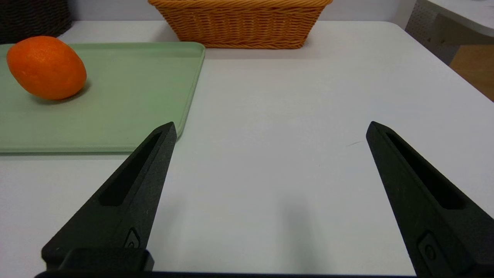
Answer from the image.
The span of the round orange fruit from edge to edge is 72 mm.
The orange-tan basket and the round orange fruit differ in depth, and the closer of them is the round orange fruit.
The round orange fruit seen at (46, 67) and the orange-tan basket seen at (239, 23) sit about 272 mm from each other.
